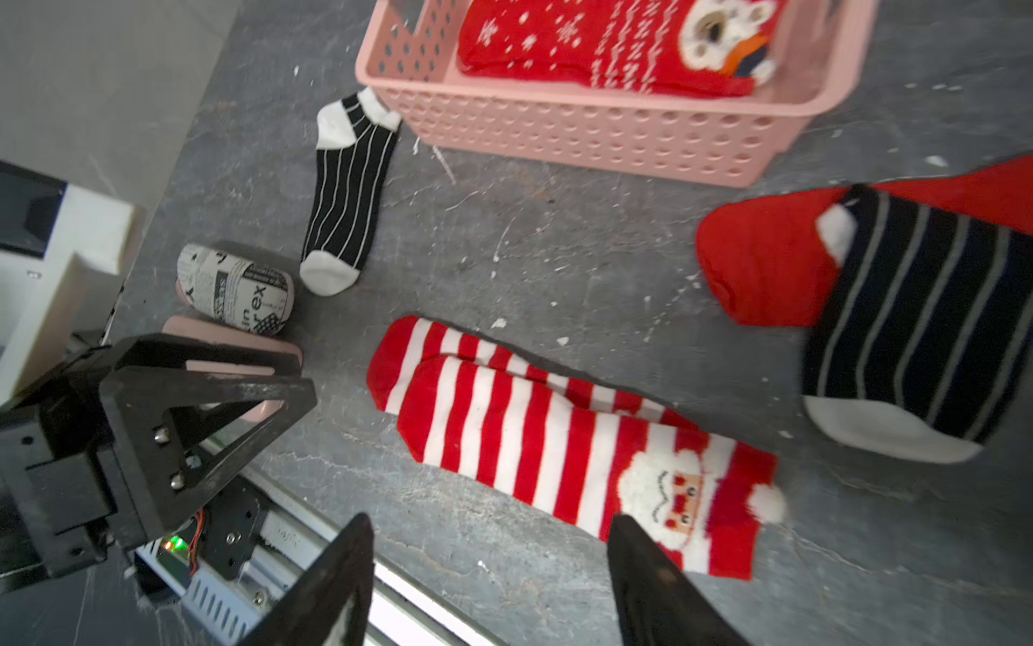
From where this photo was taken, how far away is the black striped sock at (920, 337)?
19.6 centimeters
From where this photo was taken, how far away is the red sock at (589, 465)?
23.8 centimeters
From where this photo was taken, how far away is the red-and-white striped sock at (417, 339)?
29.6 centimeters
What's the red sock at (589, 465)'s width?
7.4 centimeters
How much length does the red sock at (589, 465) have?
24.3 centimeters
